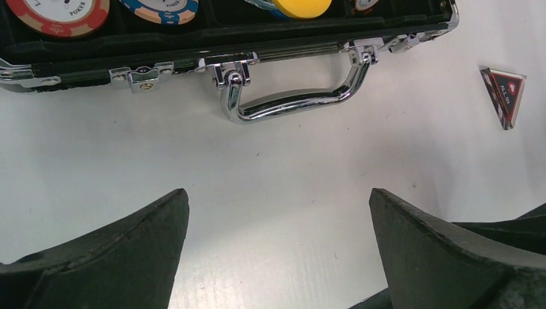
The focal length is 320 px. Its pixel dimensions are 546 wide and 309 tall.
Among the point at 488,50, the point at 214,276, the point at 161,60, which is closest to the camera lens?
the point at 161,60

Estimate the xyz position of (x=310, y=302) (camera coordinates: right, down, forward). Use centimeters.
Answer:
(2.6, 10.0, 21.4)

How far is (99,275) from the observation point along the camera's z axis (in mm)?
78

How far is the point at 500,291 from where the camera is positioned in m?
0.06

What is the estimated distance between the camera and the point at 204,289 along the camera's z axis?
0.608ft

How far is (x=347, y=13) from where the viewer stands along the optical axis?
0.710 feet

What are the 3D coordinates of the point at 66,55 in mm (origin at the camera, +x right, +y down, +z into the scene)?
(-86, -41, 136)

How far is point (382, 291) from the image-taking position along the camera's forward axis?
25.1 cm

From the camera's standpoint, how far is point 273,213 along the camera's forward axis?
20.8cm

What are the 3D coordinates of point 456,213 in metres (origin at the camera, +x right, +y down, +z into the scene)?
(0.169, 0.054, 0.287)

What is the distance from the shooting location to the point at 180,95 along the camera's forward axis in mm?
190

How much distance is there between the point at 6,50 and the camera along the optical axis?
127 mm

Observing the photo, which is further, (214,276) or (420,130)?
(420,130)

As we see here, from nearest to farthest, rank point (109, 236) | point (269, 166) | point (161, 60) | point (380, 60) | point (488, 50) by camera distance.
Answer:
point (109, 236)
point (161, 60)
point (269, 166)
point (380, 60)
point (488, 50)

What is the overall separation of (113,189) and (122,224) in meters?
0.08

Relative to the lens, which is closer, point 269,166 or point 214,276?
point 214,276

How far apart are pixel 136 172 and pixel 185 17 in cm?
8.5

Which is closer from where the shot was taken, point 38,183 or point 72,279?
point 72,279

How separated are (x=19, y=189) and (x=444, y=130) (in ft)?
1.02

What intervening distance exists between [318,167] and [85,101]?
14.6cm

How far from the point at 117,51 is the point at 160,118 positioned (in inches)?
1.91

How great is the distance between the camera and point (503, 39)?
0.34 m

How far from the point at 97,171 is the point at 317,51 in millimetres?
147
